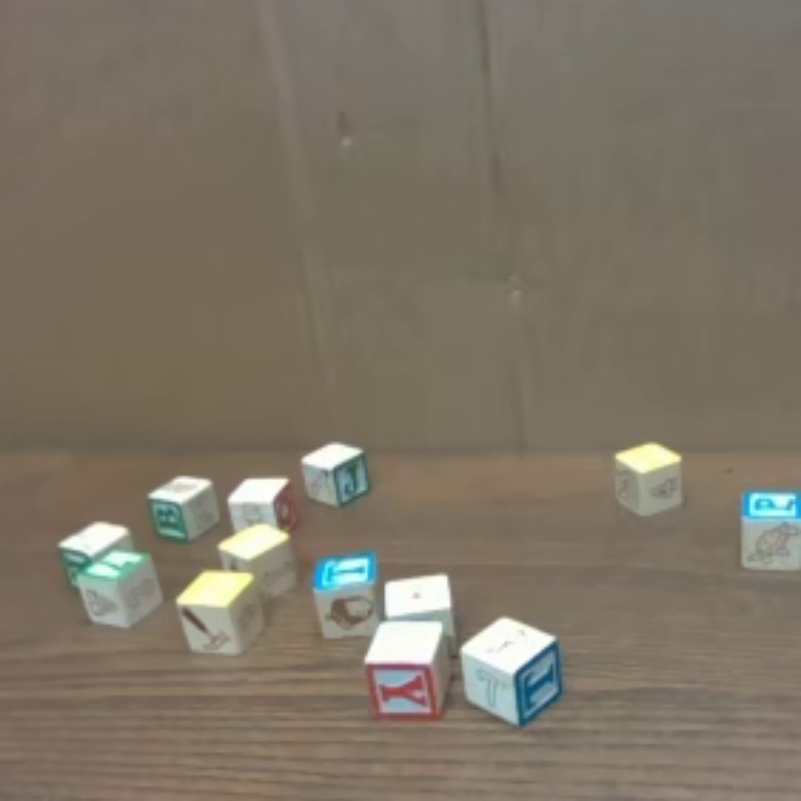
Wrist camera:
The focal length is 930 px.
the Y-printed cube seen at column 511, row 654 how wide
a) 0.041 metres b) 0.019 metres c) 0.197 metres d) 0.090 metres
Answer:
a
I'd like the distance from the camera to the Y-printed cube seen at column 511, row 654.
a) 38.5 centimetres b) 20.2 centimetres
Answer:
a
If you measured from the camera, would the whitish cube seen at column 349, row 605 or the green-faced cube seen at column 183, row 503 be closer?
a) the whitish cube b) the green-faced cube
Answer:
a
